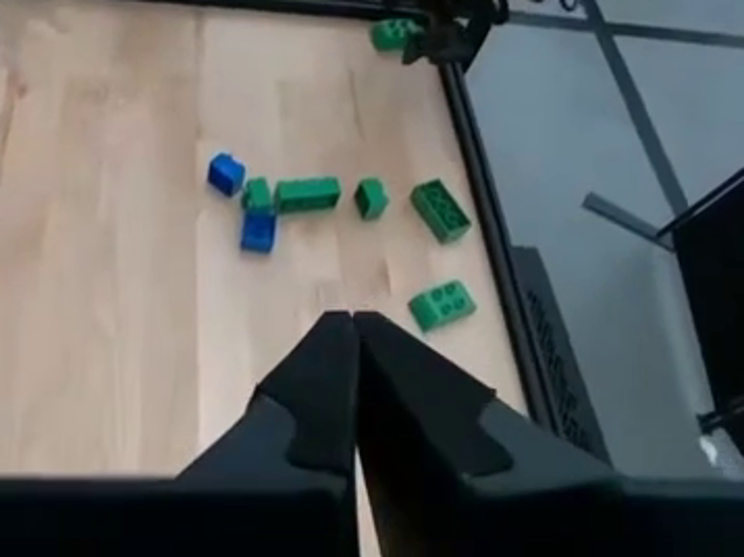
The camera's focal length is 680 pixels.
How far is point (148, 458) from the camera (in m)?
0.54
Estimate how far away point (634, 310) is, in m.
1.77
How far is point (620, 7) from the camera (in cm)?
252.9
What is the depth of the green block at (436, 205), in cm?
71.3
